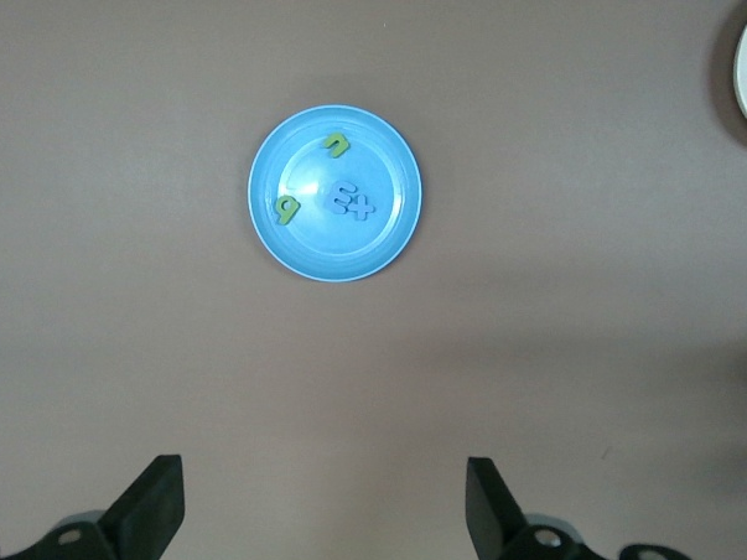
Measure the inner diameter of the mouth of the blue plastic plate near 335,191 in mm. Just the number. 187
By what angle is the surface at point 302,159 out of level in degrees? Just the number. 6
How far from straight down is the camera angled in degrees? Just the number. 7
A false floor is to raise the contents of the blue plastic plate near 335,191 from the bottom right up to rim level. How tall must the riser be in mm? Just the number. 18
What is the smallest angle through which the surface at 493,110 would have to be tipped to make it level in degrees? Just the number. 0
